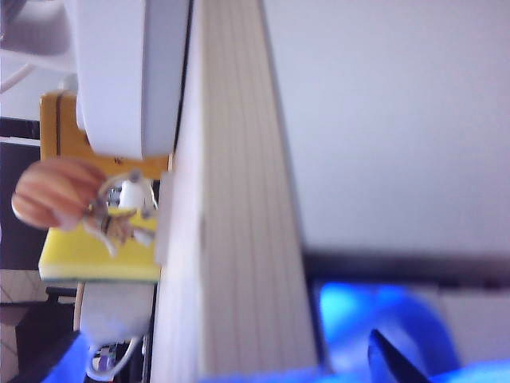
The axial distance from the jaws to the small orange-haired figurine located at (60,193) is 0.127 m.
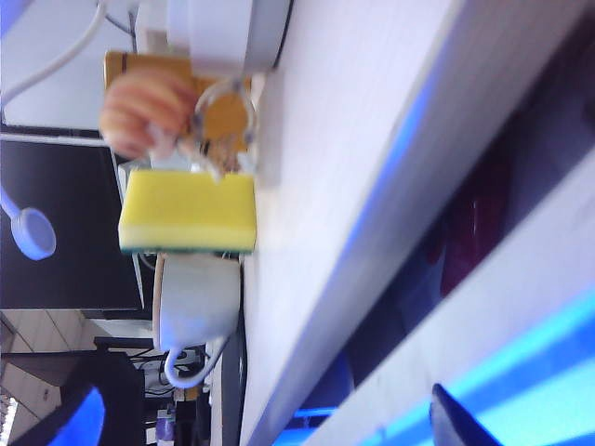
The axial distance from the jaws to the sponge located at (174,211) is 0.216 m.
